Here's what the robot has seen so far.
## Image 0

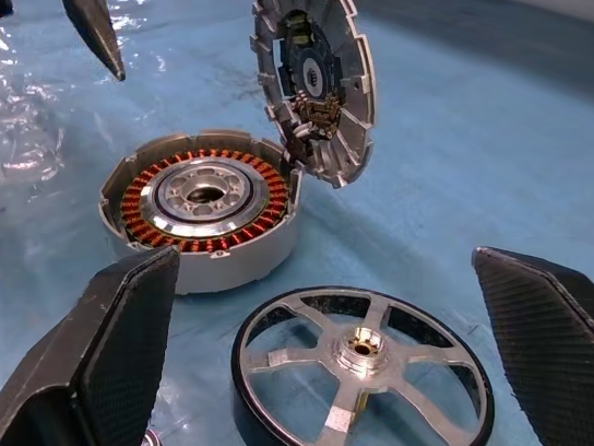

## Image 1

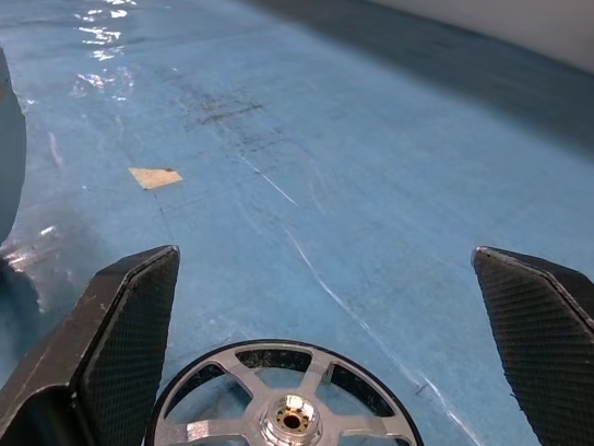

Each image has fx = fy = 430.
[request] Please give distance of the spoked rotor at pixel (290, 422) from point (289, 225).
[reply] Around 12.3 centimetres.
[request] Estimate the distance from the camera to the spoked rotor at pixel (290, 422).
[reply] Around 13.3 centimetres.
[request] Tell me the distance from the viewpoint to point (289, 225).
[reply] Around 24.0 centimetres.
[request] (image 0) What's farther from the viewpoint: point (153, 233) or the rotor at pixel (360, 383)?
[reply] Point (153, 233).
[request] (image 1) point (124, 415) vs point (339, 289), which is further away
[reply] Point (339, 289).
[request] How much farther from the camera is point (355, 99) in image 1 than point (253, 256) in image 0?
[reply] 19.8 centimetres.
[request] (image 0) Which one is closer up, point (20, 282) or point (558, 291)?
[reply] Point (558, 291).
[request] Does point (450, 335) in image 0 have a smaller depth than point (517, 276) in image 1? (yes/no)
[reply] No.
